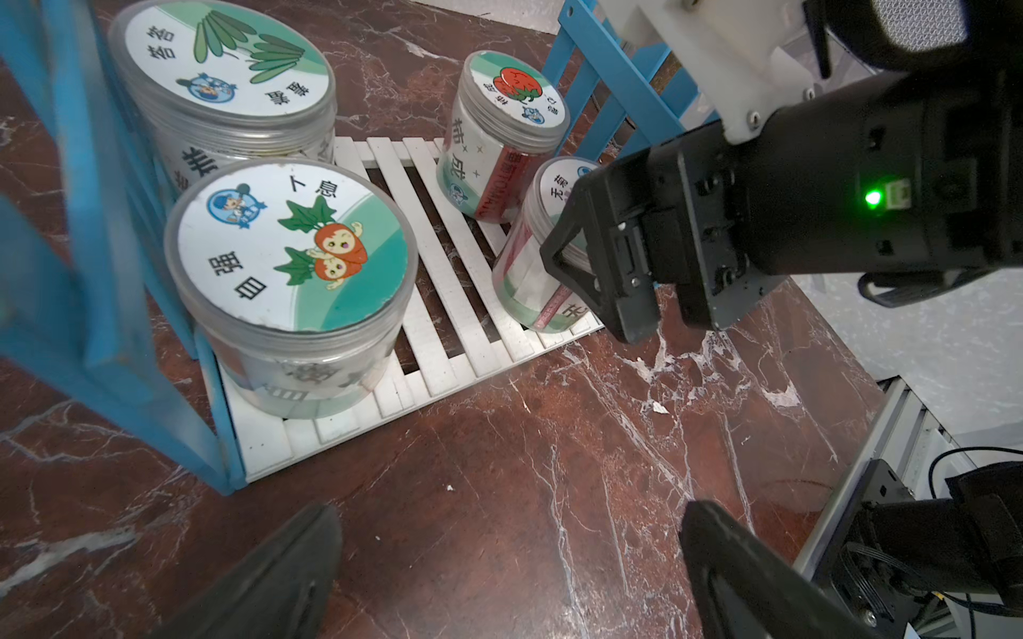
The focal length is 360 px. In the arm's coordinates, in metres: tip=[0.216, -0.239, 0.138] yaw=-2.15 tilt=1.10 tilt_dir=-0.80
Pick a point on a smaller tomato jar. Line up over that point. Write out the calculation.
Smaller tomato jar: pixel (509, 114)
Going straight down, the gripper lands at: (413, 547)
Offset right in the image ≈ 0.010 m
Offset up in the image ≈ 0.226 m
Image right, in the arm's axes = (cos(yaw), sin(yaw)) = (cos(-2.15), sin(-2.15)) = (-0.547, -0.837)
Image up, in the arm's axes = (-sin(yaw), cos(yaw)) = (0.837, -0.547)
Move = offset right × image right + offset up × image up = 0.010 × (-0.547, -0.837) + 0.226 × (0.837, -0.547) = (0.184, -0.132) m
New position = tip + move = (0.216, -0.239) + (0.184, -0.132) = (0.400, -0.371) m
Length of the move = √(0.184² + (-0.132)²) = 0.226 m
Lined up already (within 0.02 m)? 0.226 ≥ 0.02, so no
